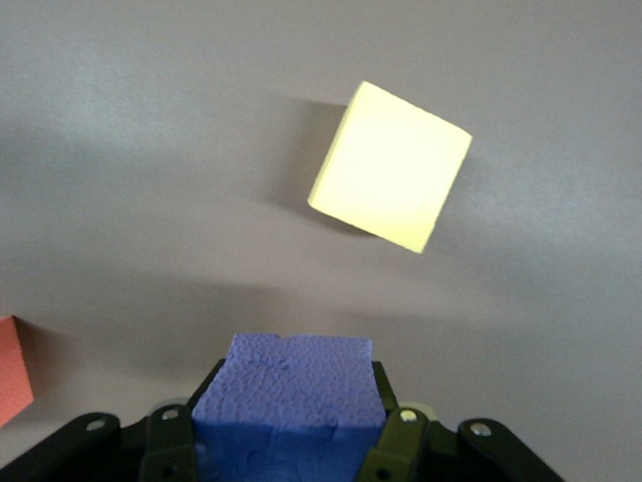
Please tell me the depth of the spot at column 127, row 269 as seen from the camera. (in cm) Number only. 24.3
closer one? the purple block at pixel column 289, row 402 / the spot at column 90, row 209 purple block at pixel column 289, row 402
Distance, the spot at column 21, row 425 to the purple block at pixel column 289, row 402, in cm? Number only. 24.5
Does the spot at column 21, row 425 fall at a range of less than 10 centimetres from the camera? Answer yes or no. no
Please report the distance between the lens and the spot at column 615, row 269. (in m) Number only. 0.261
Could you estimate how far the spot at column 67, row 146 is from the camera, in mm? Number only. 229
